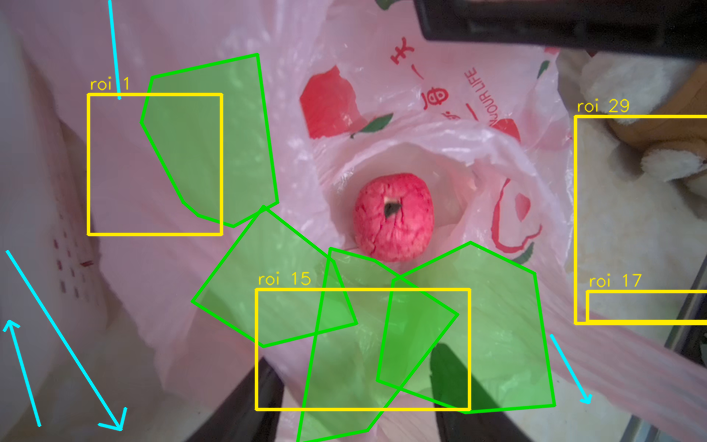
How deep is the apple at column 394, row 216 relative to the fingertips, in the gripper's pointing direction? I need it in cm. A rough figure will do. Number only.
9
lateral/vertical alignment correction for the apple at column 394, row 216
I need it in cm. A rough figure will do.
3 to the right, 1 up
